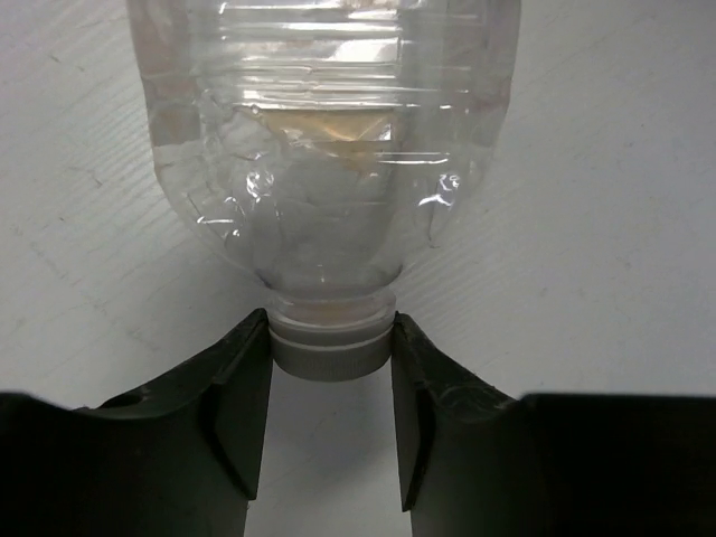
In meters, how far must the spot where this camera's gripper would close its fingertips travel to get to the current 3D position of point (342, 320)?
0.03

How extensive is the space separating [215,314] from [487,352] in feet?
0.38

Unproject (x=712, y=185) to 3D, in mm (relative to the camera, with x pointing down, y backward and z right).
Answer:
(-38, -189, 158)

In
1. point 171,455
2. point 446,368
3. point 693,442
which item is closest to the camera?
point 693,442

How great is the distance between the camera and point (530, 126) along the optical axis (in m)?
0.17

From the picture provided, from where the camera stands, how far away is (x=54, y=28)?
137 millimetres

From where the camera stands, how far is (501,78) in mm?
162

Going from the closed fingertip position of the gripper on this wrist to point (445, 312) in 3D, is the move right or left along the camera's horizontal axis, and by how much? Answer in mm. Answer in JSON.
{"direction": "right", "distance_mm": 45}

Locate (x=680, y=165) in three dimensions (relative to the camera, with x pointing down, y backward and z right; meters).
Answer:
(-0.046, -0.184, 0.140)

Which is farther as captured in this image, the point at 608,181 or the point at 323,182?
the point at 608,181

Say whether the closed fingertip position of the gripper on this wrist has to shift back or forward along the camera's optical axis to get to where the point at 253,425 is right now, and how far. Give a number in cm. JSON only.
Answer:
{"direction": "back", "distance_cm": 4.0}

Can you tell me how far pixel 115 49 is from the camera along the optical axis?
0.14 metres

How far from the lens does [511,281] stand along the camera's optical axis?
0.18 m

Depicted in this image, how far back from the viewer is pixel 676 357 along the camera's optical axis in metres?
0.21

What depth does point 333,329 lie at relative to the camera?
12.4cm

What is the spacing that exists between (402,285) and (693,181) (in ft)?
0.44

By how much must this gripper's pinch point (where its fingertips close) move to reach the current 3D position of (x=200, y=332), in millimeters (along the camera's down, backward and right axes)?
(6, -18, -52)

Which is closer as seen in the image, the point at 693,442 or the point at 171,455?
the point at 693,442

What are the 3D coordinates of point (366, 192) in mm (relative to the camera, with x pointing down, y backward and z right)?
(-26, -145, 6)

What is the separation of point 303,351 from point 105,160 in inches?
3.77

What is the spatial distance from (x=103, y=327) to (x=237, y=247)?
0.06 m

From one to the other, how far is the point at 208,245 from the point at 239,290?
21mm

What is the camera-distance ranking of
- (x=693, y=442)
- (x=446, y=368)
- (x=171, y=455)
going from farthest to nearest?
(x=446, y=368)
(x=171, y=455)
(x=693, y=442)

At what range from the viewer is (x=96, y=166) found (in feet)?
0.49

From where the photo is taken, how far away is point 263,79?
14.6cm

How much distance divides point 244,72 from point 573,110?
12.6 cm

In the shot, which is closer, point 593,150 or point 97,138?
point 97,138
